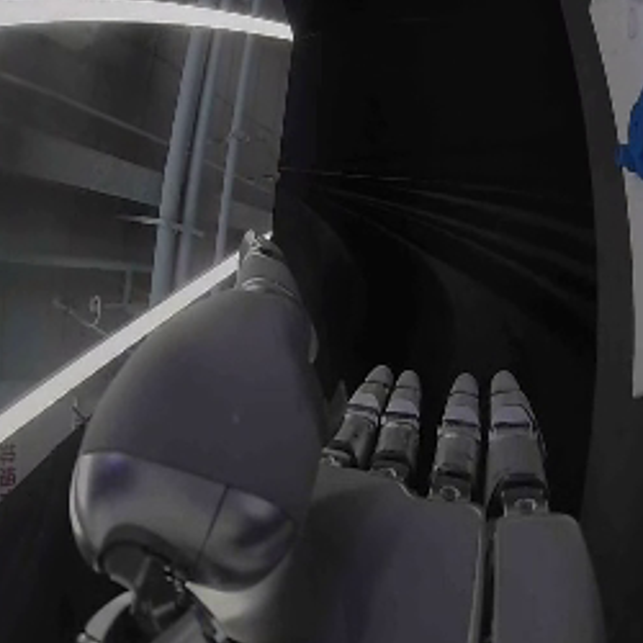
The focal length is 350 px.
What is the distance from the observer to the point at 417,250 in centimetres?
116.3

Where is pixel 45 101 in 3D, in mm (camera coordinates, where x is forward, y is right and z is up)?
(1477, -1651, 1002)

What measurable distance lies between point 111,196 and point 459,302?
2167mm

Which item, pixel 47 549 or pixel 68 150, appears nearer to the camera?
pixel 47 549

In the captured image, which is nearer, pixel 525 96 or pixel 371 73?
pixel 525 96

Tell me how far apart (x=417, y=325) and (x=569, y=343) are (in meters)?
0.464

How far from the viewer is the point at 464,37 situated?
43.06 inches

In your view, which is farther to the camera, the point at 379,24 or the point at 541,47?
the point at 379,24

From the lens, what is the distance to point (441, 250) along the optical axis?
44.13 inches

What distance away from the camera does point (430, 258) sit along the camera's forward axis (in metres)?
1.132

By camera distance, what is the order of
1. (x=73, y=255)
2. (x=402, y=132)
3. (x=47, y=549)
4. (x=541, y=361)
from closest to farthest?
1. (x=47, y=549)
2. (x=541, y=361)
3. (x=402, y=132)
4. (x=73, y=255)

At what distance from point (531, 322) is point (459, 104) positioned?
0.688 metres

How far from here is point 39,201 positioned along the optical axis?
1.623m

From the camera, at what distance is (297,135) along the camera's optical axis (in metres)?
1.579

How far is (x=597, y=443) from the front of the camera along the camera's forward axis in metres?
0.245

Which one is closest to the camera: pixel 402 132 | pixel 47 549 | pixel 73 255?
pixel 47 549

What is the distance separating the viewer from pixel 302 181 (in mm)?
1522

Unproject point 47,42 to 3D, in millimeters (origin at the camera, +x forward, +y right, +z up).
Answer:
(1375, -1637, 1284)

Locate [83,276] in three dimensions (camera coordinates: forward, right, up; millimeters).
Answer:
(2040, -1636, 207)

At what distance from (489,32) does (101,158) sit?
220.0 cm

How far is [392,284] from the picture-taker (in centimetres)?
118.4

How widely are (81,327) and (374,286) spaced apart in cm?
208.6

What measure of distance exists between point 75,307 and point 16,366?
21.35 inches
